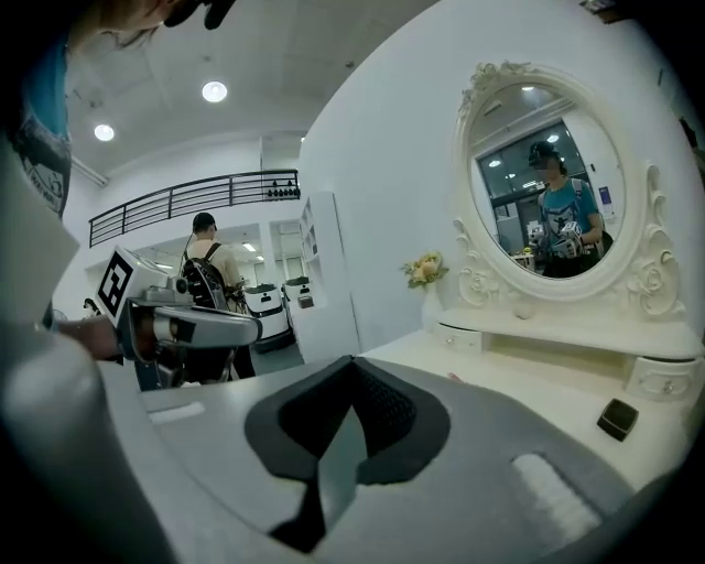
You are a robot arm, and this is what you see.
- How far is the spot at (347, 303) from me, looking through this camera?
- 1649 millimeters or so.
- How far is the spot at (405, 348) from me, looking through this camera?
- 542 millimeters or so.
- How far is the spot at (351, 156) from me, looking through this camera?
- 1106 millimeters or so.
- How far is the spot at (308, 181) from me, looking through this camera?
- 2379 millimeters or so.
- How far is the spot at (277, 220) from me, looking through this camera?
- 3257 millimeters or so.
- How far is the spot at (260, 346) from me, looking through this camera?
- 2512 millimeters or so.
